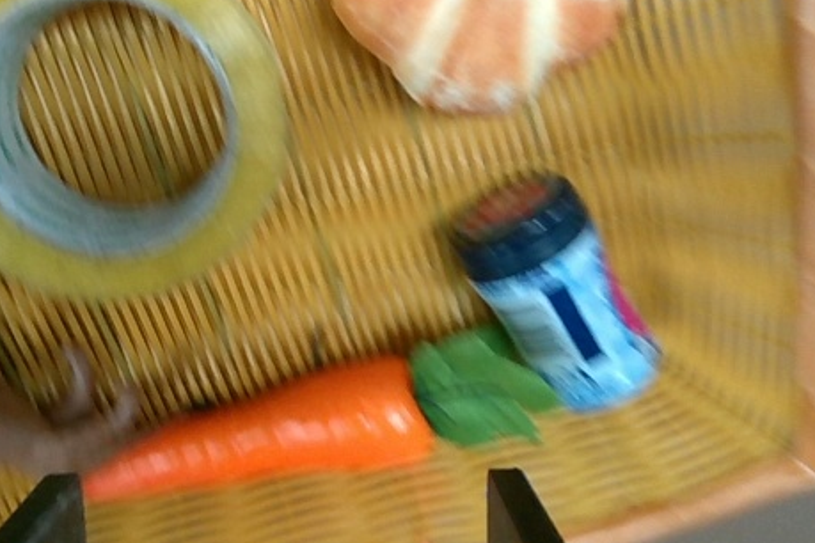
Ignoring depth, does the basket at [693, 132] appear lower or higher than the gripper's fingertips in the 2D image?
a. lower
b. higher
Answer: b
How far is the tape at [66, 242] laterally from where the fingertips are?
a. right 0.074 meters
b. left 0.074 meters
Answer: b
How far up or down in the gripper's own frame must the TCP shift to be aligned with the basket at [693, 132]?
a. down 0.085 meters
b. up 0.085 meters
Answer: b
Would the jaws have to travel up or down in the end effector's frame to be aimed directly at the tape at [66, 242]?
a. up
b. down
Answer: a
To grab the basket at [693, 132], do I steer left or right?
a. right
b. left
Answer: a
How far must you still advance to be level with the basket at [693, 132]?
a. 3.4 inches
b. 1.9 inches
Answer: a
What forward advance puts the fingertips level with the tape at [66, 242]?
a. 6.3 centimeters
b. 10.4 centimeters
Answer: a
